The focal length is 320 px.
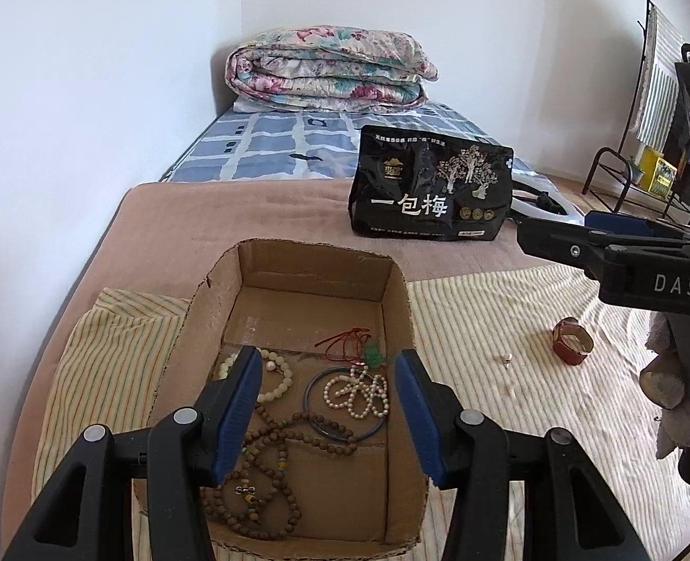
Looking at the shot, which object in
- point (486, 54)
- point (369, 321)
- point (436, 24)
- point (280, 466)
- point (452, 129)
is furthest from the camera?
point (486, 54)

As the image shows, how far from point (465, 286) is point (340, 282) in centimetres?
16.0

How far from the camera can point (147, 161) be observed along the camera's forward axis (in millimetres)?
520

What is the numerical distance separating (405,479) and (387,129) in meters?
0.372

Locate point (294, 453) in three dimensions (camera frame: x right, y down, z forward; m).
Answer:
(-0.037, 0.131, 0.215)

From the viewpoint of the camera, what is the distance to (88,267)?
0.352 m

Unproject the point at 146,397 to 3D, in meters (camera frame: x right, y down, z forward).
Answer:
(-0.171, 0.103, 0.225)

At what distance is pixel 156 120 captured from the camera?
1.727 feet

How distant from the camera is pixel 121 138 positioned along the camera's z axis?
0.407 m

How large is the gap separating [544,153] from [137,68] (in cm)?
214.6

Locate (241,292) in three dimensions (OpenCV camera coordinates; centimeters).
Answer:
(-10.8, 1.3, 32.5)

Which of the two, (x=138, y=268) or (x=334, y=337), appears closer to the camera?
(x=334, y=337)

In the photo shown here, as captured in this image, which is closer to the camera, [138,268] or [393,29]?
[138,268]

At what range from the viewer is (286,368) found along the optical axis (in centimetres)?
26.7

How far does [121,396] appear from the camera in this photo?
221mm

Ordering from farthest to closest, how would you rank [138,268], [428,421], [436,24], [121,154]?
1. [436,24]
2. [121,154]
3. [138,268]
4. [428,421]

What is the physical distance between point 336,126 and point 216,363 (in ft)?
2.617

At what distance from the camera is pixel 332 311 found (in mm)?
325

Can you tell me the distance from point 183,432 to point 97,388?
0.250 m

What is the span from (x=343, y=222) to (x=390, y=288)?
0.180 m

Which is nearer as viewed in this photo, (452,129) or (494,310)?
(494,310)

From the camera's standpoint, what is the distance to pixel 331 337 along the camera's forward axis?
0.300 metres

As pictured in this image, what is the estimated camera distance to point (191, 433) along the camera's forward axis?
0.068 meters
